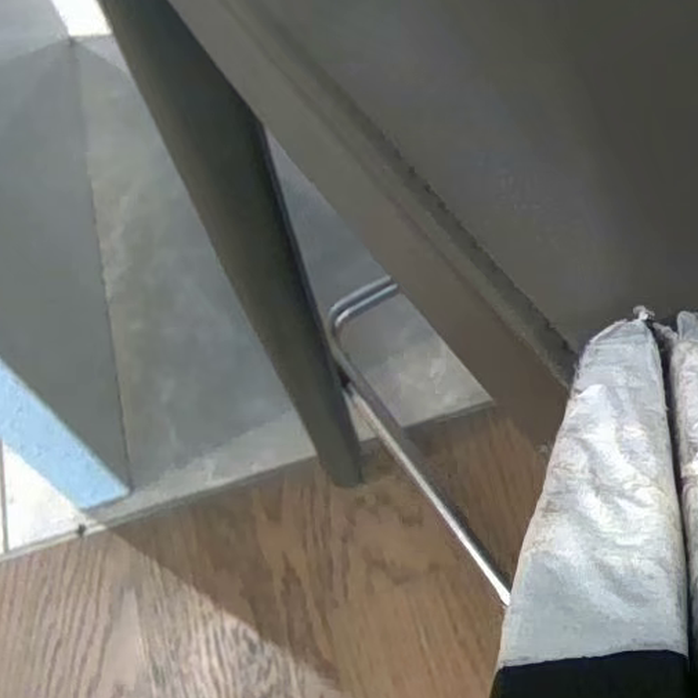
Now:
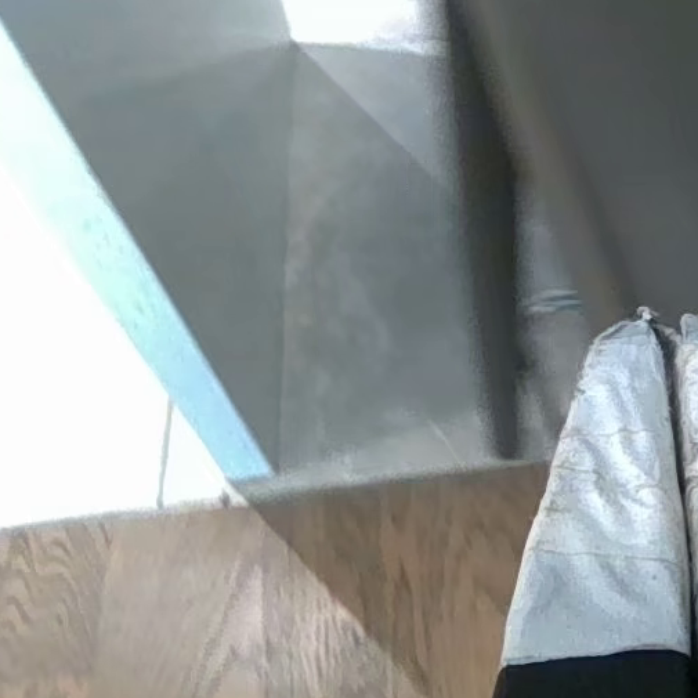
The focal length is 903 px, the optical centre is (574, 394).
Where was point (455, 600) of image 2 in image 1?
[348, 584]
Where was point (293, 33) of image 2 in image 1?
[69, 29]
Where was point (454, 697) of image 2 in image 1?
[364, 681]
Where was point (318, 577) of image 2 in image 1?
[198, 589]
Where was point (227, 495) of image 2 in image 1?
[80, 524]
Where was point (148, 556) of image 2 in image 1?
[4, 605]
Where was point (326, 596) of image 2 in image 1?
[210, 607]
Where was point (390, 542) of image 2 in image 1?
[269, 538]
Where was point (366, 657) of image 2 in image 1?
[265, 660]
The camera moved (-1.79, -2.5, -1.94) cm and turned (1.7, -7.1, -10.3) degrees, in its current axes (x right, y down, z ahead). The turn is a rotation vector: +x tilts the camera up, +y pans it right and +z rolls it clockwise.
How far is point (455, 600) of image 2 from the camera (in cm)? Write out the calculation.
Match in image 1: (348, 584)
Lens distortion: small
Without the rotation = (348, 584) rotated by (-1.7, 7.1, 10.3) degrees = (431, 574)
Shift in y = 574 - 600 = -26 px
Pixels from centre = 574 - 394 = 180 px
Depth = (focal length · move down - pixels from centre · move ahead) / shift = (903 · (-2.5) - 180 · (-1.94)) / (-26) = (-2257.5 - (-349.2)) / (-26) = -1908.3 / (-26) = 73.4 cm
